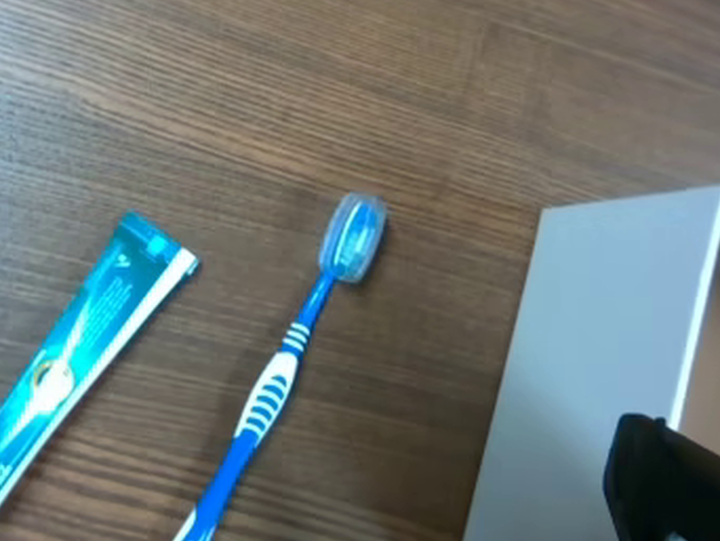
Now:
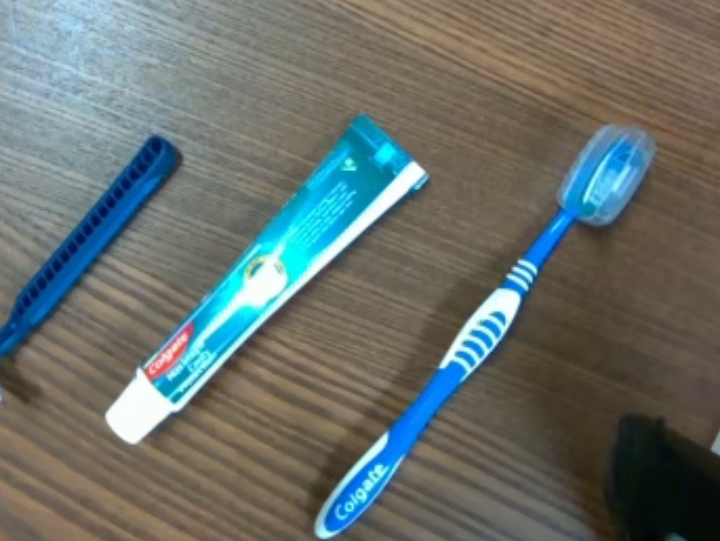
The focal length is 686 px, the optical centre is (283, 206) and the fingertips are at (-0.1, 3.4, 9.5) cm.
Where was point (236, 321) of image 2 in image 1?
[29, 429]
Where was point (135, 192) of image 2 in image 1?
out of view
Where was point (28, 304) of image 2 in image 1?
out of view
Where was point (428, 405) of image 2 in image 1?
[229, 474]
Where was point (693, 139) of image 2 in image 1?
[423, 194]
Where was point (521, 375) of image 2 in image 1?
[312, 428]
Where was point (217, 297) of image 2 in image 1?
[7, 410]
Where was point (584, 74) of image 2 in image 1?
[324, 150]
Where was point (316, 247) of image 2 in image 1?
[100, 343]
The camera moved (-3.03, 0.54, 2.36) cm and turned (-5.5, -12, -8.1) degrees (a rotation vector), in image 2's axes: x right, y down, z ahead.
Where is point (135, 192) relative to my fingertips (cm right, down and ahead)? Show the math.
Same point in image 1: out of view, so can't triangulate
Depth by eye: about 25.2 cm
Right of the camera = (x - centre x) * depth / focal length = (135 - 283) * 25.2 / 686 = -5.4 cm
Down from the camera = (y - centre y) * depth / focal length = (192 - 206) * 25.2 / 686 = -0.5 cm
Offset = (right, down, depth) - fingertips = (-5.4, -0.5, 25.2) - (-0.1, 3.4, 9.5) = (-5.3, -3.9, 15.7) cm
Is that point where the fingertips would close? no
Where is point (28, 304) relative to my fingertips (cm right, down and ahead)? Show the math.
Same point in image 1: out of view, so can't triangulate
Depth by eye: about 25.5 cm
Right of the camera = (x - centre x) * depth / focal length = (28 - 283) * 25.5 / 686 = -9.5 cm
Down from the camera = (y - centre y) * depth / focal length = (304 - 206) * 25.5 / 686 = 3.6 cm
Offset = (right, down, depth) - fingertips = (-9.5, 3.6, 25.5) - (-0.1, 3.4, 9.5) = (-9.4, 0.2, 16.0) cm
Is that point where the fingertips would close? no
